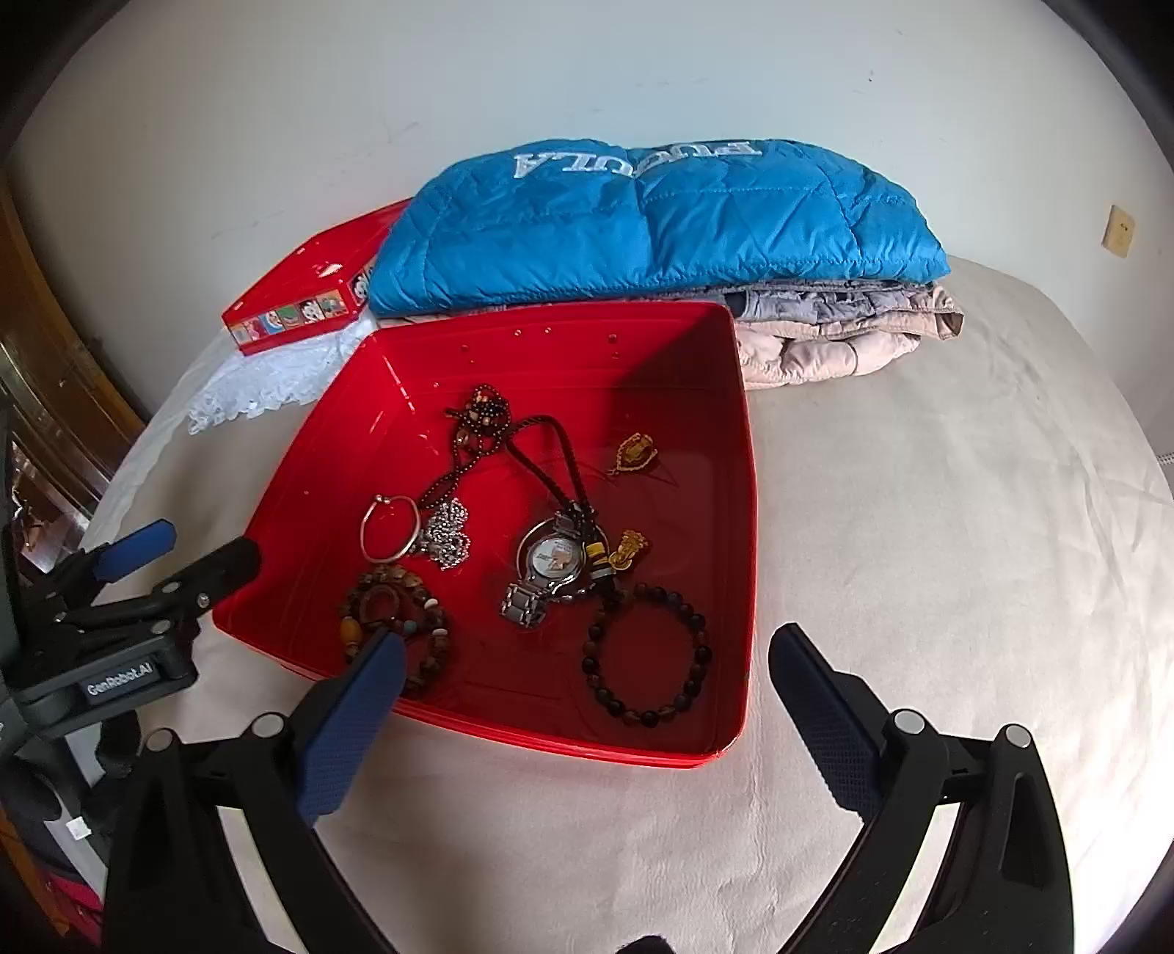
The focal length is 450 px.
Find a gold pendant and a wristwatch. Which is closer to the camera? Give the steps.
Gold pendant: at (637, 452), depth ≈ 25.9 cm
Wristwatch: at (552, 558), depth ≈ 22.7 cm
Comparison: 22.7 < 25.9
Closer to the camera: wristwatch
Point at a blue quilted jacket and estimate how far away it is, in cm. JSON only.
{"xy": [556, 220], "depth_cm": 28.3}
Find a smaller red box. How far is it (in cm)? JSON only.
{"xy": [315, 289], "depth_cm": 36.8}
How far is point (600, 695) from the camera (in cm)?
18.8
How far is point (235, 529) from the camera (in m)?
0.29
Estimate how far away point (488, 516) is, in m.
0.26
